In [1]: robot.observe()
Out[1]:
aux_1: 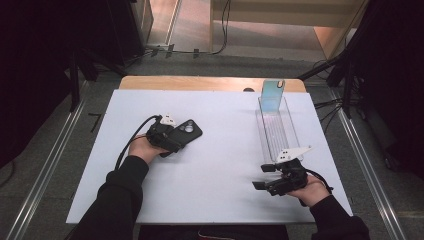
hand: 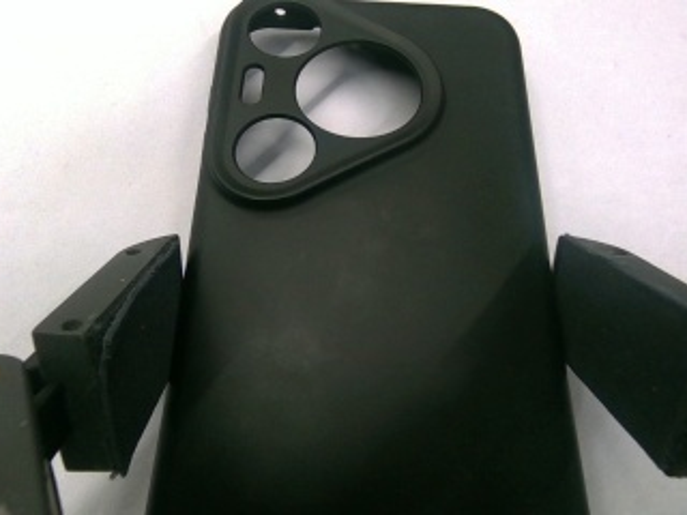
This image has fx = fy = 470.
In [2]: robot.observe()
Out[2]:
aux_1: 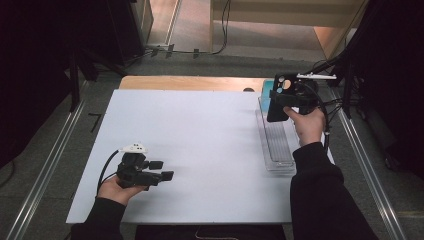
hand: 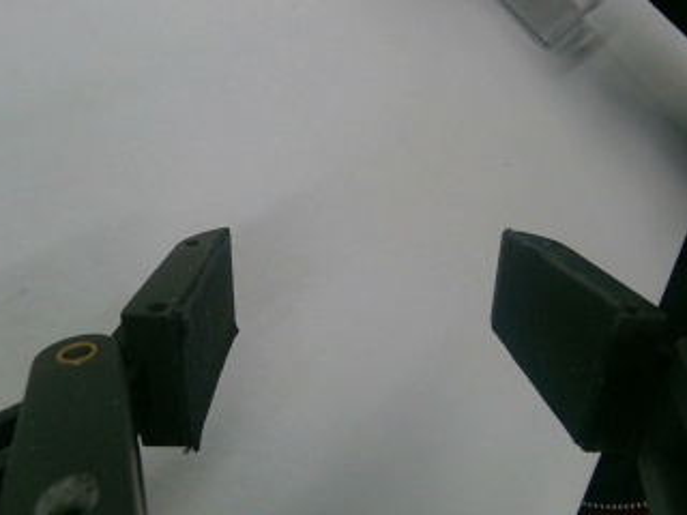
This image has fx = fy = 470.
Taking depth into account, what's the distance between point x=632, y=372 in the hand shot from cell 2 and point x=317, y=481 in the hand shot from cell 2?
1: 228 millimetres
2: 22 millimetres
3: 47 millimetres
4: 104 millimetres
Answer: 4
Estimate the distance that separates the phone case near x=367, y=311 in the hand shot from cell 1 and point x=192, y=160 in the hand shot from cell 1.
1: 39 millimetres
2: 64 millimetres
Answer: 2
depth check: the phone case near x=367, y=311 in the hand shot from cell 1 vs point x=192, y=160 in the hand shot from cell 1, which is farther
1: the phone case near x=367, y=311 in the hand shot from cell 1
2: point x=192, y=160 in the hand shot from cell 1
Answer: 2
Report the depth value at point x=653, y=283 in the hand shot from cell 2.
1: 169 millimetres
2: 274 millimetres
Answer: 2
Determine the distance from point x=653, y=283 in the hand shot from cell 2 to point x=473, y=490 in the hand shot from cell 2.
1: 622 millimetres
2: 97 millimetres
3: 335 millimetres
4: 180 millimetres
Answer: 4
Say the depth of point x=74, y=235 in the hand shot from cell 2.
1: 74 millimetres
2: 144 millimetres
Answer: 2
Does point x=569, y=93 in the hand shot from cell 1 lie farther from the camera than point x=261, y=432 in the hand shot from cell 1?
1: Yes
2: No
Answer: 1
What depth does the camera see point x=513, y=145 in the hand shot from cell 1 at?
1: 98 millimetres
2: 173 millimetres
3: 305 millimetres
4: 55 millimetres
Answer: 1
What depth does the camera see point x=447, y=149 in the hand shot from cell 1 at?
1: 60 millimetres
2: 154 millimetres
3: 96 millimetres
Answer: 3
